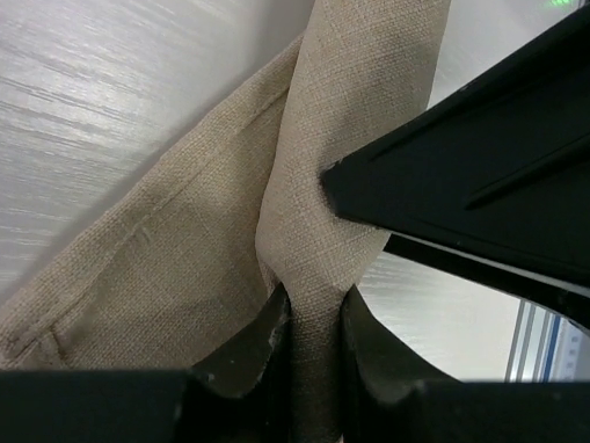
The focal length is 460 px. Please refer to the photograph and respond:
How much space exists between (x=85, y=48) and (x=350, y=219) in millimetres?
74

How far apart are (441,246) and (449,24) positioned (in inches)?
5.57

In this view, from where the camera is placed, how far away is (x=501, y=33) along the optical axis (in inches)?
9.11

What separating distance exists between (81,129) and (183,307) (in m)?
0.053

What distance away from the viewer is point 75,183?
109 mm

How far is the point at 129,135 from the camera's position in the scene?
0.379 feet

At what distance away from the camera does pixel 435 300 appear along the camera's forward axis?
0.715ft

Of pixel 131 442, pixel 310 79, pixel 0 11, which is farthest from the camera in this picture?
pixel 310 79

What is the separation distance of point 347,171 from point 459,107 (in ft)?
0.098

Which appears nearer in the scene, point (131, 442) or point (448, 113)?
point (131, 442)

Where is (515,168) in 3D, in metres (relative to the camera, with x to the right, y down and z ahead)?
(0.047, -0.011, 0.095)

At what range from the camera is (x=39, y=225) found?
0.343 ft

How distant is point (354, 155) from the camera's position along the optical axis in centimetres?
11.2

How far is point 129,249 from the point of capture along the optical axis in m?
0.118

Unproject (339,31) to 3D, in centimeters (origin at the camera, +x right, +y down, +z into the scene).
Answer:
(1.2, -5.1, 12.2)

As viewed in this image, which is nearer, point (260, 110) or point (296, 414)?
point (296, 414)

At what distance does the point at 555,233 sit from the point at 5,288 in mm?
118

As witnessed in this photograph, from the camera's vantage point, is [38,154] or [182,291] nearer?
[38,154]

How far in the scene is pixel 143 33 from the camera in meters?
0.115

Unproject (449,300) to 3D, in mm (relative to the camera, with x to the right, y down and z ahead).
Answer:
(79, 41, 227)

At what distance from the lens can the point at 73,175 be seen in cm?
10.8

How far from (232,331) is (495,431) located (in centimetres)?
11.6

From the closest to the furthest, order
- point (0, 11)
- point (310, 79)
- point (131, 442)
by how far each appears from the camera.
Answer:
1. point (131, 442)
2. point (0, 11)
3. point (310, 79)
